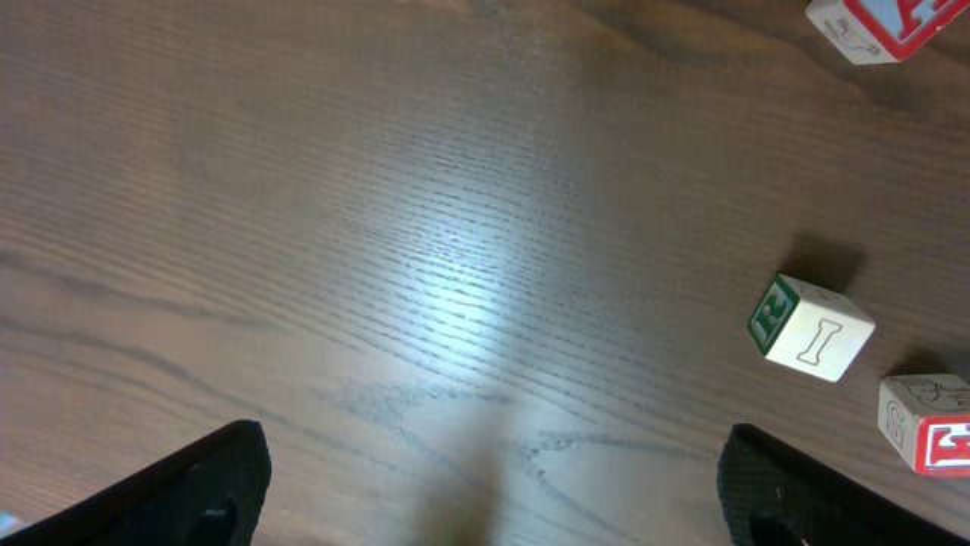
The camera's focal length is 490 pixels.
Suppose you stand behind the camera facing the same way. Which shoulder, left or right, is the cube at pixel (x=810, y=328) closer to? Right.
If paint floods the photo upward from the bottom, does the cube at pixel (x=810, y=328) stay clear of it longer than the red-and-white block at pixel (x=876, y=29)? No.
Hit the red-and-white block at pixel (x=876, y=29) from its right side, as seen in the image: would it move toward the picture's middle? Yes.
Is the statement 'the cube at pixel (x=810, y=328) is to the left of the gripper, as the camera sees it' false or true? False.
